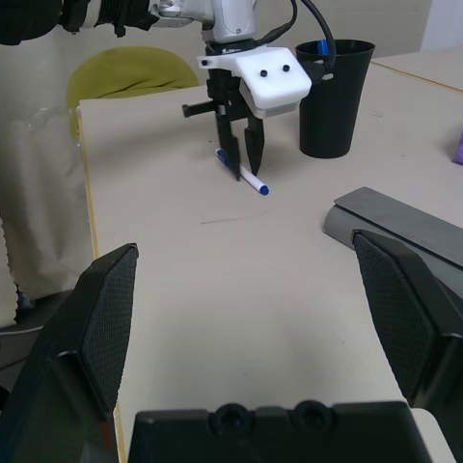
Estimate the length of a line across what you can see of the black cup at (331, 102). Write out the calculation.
True size ≈ 13.0 cm
Endpoints: (318, 157), (346, 40)
Size in the image = √((346 − 318)² + (157 − 40)²) = 120 px
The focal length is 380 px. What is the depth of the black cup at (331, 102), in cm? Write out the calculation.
Depth = focal length × true size ÷ size in the image = 380 × 13.0 ÷ 120 = 41.2 cm
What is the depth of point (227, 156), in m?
0.409
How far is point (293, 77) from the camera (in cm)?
31.1
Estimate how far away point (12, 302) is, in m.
1.188
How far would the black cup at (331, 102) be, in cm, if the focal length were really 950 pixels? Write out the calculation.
Depth = focal length × true size ÷ size in the image = 950 × 13.0 ÷ 120 = 102.9 cm
